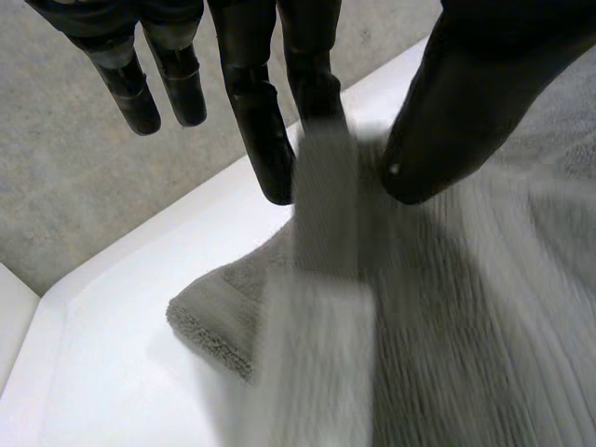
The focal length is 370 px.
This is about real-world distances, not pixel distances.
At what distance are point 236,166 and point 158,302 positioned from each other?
1.153 feet

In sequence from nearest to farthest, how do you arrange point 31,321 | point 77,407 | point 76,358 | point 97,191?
point 77,407 < point 76,358 < point 31,321 < point 97,191

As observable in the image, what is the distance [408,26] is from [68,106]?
26.97 inches

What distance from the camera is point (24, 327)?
0.500 metres

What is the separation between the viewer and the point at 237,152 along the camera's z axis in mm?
695

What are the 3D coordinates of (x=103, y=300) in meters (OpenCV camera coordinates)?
(-0.229, 0.086, 0.426)

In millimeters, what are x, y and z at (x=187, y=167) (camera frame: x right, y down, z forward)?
(-201, -108, 661)

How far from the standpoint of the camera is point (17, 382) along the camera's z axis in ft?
1.267

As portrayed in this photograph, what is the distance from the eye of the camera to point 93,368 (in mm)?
335

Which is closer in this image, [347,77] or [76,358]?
[76,358]

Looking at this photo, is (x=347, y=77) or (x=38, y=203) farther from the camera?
(x=347, y=77)

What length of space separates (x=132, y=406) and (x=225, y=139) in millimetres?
507

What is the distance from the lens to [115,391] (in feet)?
0.958

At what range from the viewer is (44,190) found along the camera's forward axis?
1.885ft

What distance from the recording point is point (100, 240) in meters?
0.628

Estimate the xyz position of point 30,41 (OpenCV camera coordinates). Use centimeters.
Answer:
(-38.6, -26.7, 52.2)

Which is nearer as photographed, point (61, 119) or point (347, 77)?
point (61, 119)

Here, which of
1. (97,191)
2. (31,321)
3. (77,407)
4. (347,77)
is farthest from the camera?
(347,77)

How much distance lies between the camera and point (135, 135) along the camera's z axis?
61.2 centimetres

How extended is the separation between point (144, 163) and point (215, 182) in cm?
12.5

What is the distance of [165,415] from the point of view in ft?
0.806

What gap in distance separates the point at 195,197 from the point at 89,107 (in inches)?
8.40

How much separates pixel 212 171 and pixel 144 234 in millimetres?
170
